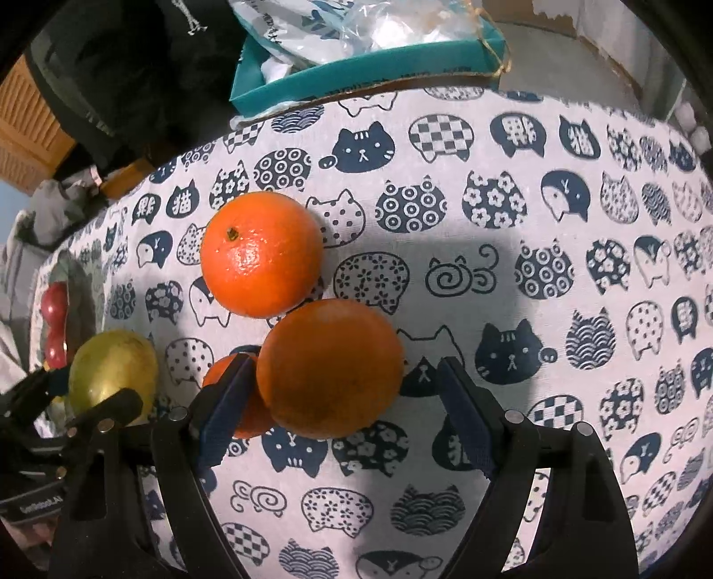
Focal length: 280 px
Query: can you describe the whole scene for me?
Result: a dark gripper is reaching over a table covered in a white cloth with dark blue cat prints. there are a few orange citrus fruits near the gripper, with a yellowish fruit and something red off to the left. a teal box holding some plastic packaging sits at the far edge.
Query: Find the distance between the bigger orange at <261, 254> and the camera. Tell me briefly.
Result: 116 millimetres, roughly.
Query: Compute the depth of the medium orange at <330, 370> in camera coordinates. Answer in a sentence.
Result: It's 92 millimetres away.
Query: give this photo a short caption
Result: gripper reaching for fruit on a patterned cloth
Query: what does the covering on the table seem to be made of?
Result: it looks like it's made of printed fabric.
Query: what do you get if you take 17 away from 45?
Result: 45 minus 17 is 28.
